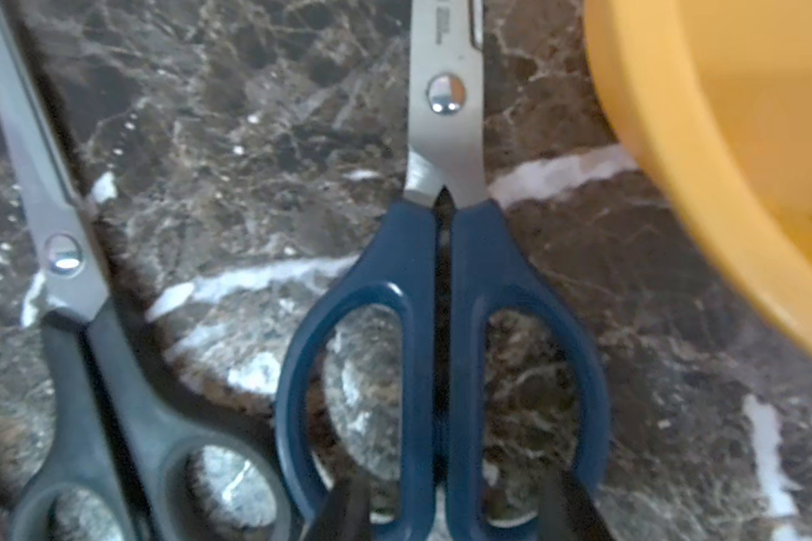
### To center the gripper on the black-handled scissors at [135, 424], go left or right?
left

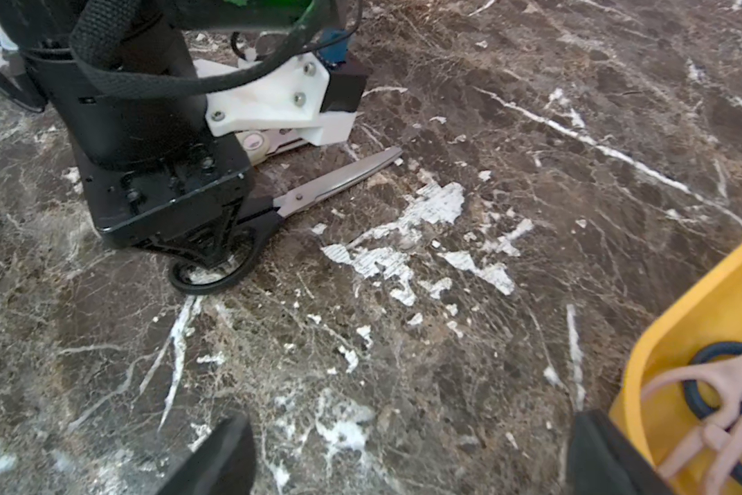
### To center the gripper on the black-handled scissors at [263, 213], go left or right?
left

